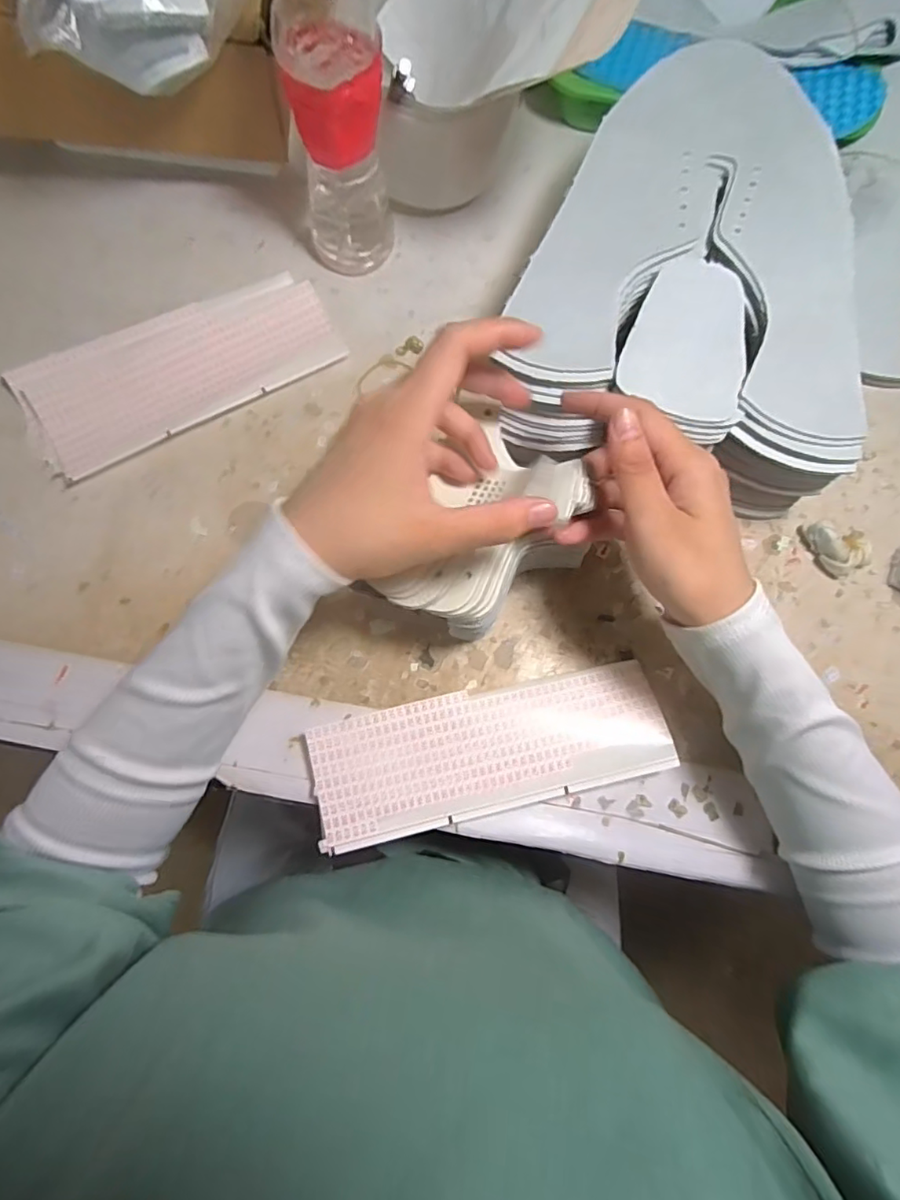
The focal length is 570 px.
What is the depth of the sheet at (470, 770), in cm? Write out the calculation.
Opposite edges: (314, 797), (660, 708)
Physical size ≈ 20.9 cm
Size in the image = √((660 − 314)² + (797 − 708)²) = 357 px
Distance = focal length × physical size / size in the image = 570 × 20.9 / 357 = 33.4 cm
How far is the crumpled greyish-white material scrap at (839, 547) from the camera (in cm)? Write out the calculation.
Opposite edges: (805, 546), (870, 546)
Physical size ≈ 4.3 cm
Size in the image = 870 − 805 = 65 px
Distance = focal length × physical size / size in the image = 570 × 4.3 / 65 = 37.7 cm
